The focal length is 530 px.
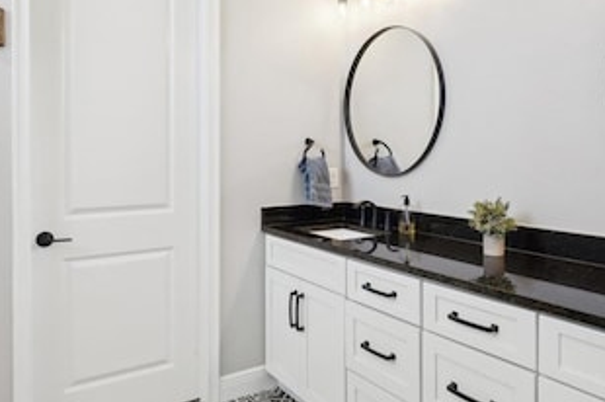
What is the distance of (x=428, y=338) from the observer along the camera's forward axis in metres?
1.84

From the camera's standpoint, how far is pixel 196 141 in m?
2.79

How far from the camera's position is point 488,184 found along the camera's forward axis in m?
2.23

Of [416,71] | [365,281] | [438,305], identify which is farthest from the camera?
[416,71]

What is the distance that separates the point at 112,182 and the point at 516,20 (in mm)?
1959

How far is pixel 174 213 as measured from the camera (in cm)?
278

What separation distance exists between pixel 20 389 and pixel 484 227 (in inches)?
79.3

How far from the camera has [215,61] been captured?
2.70 meters

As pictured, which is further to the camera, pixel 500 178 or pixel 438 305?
pixel 500 178

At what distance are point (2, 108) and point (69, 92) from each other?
0.27 meters

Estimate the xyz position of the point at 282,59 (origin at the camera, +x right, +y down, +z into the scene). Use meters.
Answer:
(-0.10, -0.80, 2.92)

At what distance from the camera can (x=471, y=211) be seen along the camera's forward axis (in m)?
2.14

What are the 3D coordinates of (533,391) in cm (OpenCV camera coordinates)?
(65, 53, 148)

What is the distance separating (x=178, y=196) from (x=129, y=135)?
0.38 meters

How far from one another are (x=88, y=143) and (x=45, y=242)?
466mm

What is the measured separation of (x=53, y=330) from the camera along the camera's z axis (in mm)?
2560

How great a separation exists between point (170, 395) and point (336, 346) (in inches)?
40.0

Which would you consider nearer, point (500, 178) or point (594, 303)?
point (594, 303)

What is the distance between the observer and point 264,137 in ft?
9.54

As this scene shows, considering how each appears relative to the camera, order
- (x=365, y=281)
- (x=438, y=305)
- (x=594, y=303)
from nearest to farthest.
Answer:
1. (x=594, y=303)
2. (x=438, y=305)
3. (x=365, y=281)

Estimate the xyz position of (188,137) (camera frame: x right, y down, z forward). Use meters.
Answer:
(-0.56, -0.34, 2.77)

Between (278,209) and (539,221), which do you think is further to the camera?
(278,209)

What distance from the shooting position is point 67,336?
8.52 ft
